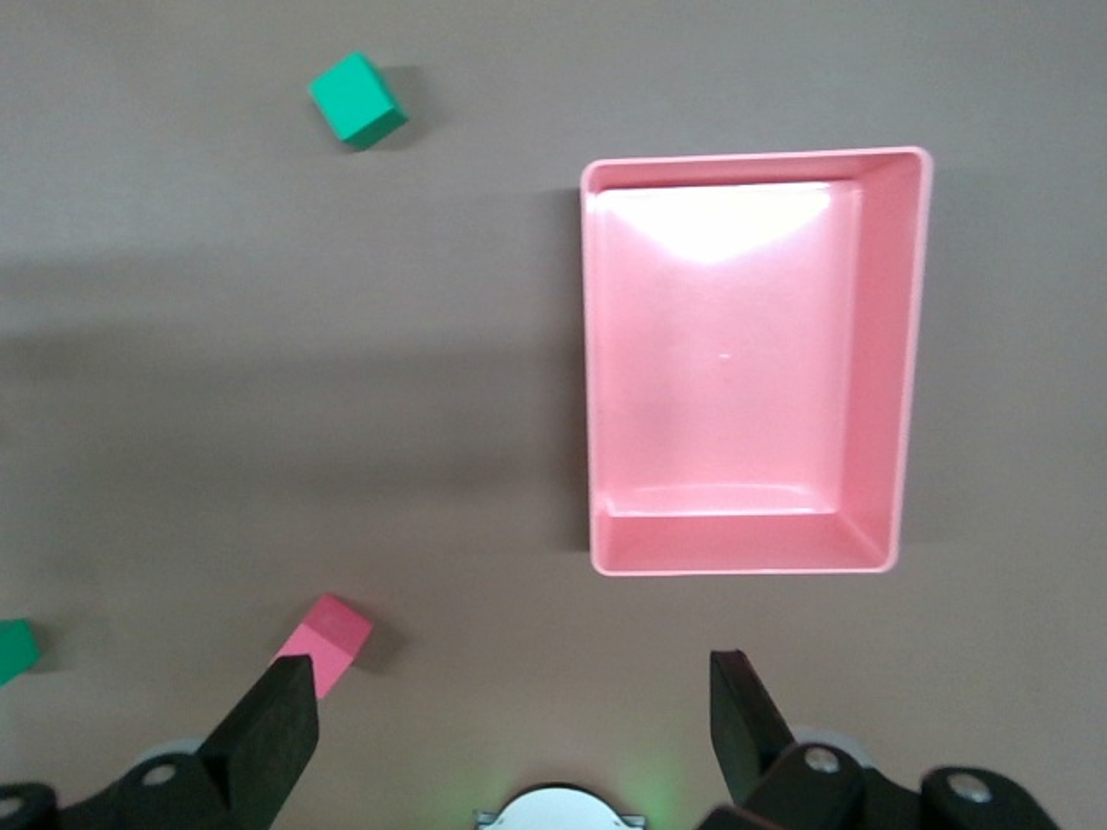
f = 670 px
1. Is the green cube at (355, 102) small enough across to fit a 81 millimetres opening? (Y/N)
Y.
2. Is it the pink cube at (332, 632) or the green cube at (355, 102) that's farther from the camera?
The farther one is the pink cube.
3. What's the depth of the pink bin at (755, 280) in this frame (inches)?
It's roughly 22.8 inches from the lens.
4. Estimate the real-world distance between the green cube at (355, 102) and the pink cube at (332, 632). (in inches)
They're about 18.6 inches apart.
